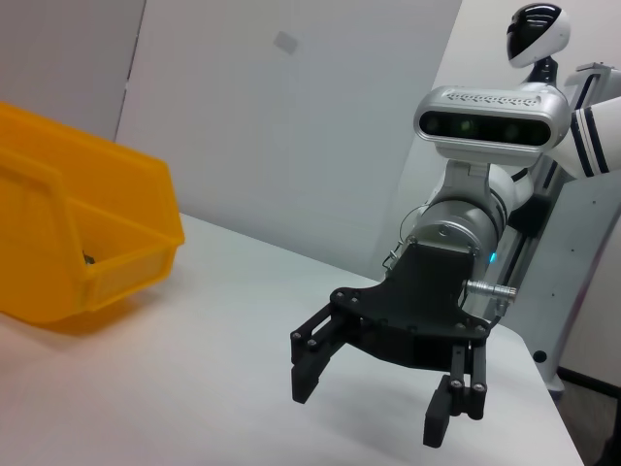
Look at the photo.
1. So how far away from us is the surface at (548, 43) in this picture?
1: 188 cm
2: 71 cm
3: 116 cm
1
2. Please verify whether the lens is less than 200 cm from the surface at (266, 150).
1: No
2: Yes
2
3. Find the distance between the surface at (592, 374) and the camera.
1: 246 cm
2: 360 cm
1
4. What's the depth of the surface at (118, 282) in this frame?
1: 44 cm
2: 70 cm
1
